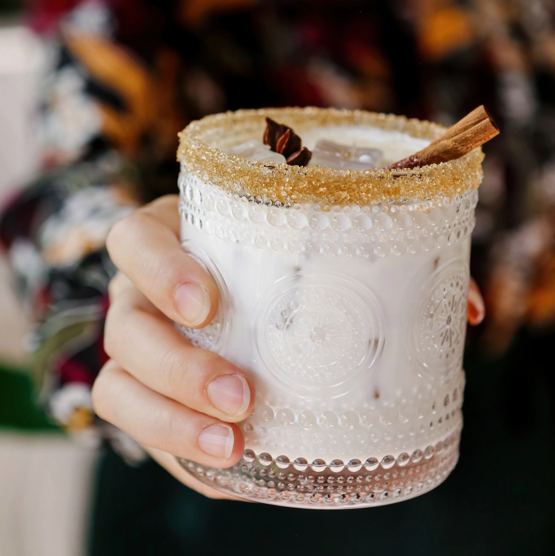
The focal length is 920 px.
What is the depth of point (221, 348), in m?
0.259
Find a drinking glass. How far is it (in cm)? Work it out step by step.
Location: (333, 305)
Opposite edges: (305, 110), (364, 505)
Size in pixels = sqrt((364 - 305)^2 + (505 - 110)^2) = 399 px
True size: about 10.7 cm
Distance = focal length * true size / size in pixels = 920 * 10.7 / 399 = 24.7 cm
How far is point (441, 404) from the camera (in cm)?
26.4
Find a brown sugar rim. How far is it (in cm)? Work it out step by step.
Location: (317, 178)
Opposite edges: (179, 149), (482, 176)
Size in pixels = sqrt((482 - 179)^2 + (176 - 149)^2) = 304 px
True size: about 7.9 cm
Distance = focal length * true size / size in pixels = 920 * 7.9 / 304 = 23.9 cm
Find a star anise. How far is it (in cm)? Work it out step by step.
Location: (286, 143)
Opposite edges: (266, 124), (307, 163)
Size in pixels = sqrt((307 - 266)^2 + (163 - 124)^2) = 57 px
True size: about 1.6 cm
Distance = focal length * true size / size in pixels = 920 * 1.6 / 57 = 25.8 cm
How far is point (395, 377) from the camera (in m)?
0.248
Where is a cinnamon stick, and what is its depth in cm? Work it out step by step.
Location: (455, 140)
Opposite edges: (386, 168), (494, 121)
Size in pixels = sqrt((494 - 386)^2 + (168 - 121)^2) = 118 px
True size: about 3.3 cm
Distance = focal length * true size / size in pixels = 920 * 3.3 / 118 = 25.7 cm
